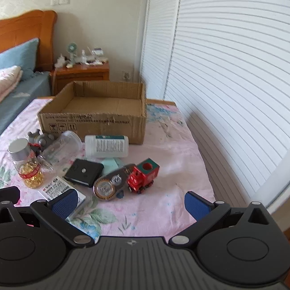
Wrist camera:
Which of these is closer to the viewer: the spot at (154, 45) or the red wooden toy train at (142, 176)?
the red wooden toy train at (142, 176)
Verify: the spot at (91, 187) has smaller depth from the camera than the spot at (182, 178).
yes
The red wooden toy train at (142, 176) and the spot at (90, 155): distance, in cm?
10.9cm
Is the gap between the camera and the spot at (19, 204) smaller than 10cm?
no
